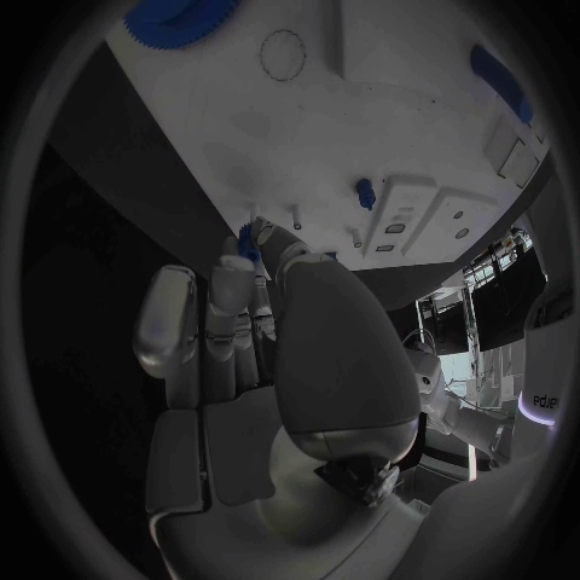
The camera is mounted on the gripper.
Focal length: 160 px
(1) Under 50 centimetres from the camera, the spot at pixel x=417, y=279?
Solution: yes
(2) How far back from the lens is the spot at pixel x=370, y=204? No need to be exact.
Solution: approximately 12 centimetres
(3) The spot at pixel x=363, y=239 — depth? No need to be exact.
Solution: approximately 19 centimetres
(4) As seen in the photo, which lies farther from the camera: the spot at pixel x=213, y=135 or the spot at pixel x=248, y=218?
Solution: the spot at pixel x=248, y=218
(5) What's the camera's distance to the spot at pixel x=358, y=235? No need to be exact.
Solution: approximately 17 centimetres
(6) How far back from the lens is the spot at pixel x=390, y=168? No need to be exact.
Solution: approximately 10 centimetres
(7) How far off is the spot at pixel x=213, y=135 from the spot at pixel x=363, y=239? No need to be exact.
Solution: approximately 18 centimetres
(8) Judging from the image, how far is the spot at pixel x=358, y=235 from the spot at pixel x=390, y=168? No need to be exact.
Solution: approximately 8 centimetres
